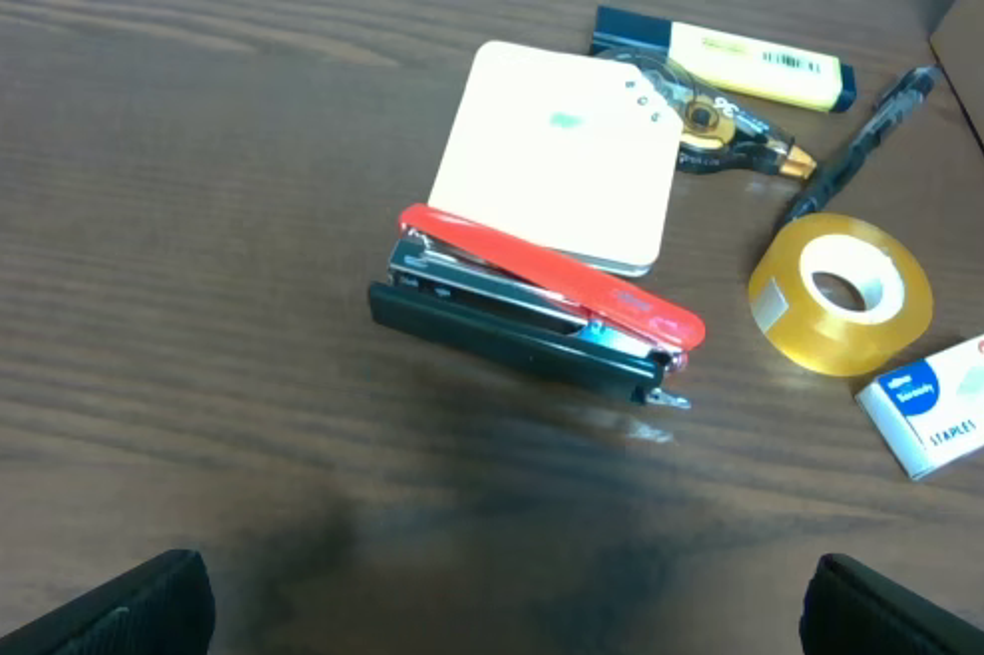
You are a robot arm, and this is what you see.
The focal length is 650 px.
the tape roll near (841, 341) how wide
2.1in
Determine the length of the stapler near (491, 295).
3.8in
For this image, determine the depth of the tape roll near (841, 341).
8.1in
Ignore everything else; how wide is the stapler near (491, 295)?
1.5in
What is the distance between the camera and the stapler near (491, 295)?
7.7in
